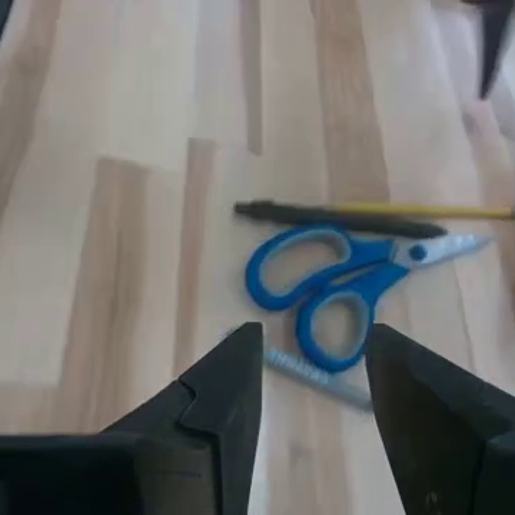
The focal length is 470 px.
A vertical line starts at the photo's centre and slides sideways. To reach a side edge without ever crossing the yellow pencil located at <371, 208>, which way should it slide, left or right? left
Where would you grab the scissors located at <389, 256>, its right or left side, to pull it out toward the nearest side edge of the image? right
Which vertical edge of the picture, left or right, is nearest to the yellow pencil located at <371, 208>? right
